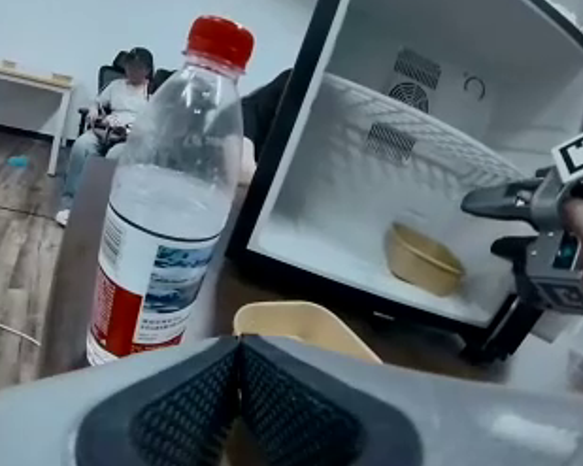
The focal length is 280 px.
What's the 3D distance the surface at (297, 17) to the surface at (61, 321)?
3.773m
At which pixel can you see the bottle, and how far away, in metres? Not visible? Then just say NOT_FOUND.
(165, 214), 0.120m
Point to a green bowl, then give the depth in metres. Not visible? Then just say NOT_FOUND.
NOT_FOUND
